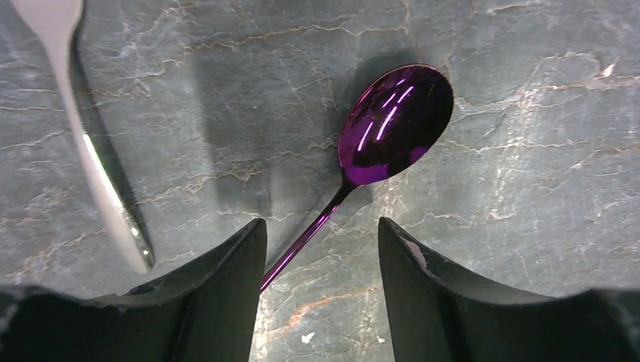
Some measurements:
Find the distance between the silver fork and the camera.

About 13 cm.

